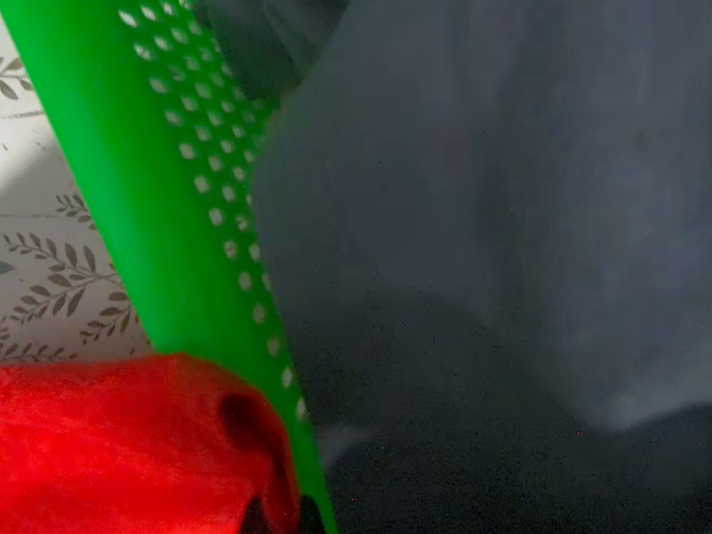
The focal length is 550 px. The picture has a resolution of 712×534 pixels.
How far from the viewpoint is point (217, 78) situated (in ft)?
0.448

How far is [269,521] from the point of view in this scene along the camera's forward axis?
0.087 metres

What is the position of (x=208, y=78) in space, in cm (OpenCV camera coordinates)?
(-3.8, -4.4, 13.1)

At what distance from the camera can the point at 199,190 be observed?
0.357 feet

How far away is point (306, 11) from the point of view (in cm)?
10.2

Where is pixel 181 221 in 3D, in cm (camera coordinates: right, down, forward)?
(-3.4, -0.8, 10.2)

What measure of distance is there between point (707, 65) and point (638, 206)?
0.014 meters

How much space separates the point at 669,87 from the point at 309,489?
0.281ft

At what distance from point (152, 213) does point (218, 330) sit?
2.4 centimetres

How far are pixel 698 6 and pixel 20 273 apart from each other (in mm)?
216

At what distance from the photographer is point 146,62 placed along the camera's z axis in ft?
0.350

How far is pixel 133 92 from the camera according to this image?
9.9 cm

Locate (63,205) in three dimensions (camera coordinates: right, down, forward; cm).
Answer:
(-11.1, -2.2, 19.4)

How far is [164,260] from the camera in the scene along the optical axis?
0.098 metres

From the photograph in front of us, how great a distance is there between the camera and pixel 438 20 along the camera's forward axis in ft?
0.227

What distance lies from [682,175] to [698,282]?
0.036 ft

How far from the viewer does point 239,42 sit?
130 millimetres
